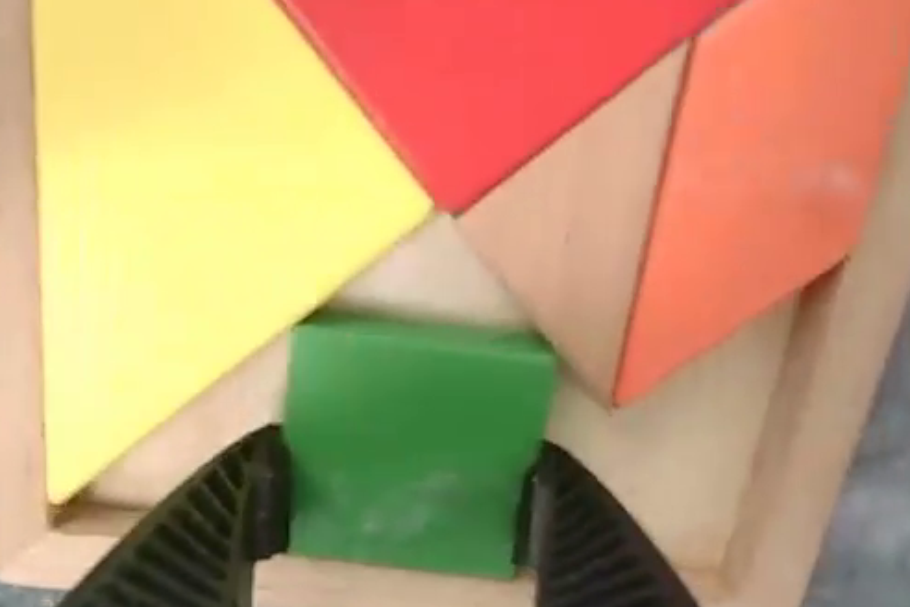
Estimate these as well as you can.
How wide is the green square at (405, 433) where the fingers would close on it? In millimeters, please. No need to be exact. Spell it out.
Answer: thirty-nine millimetres
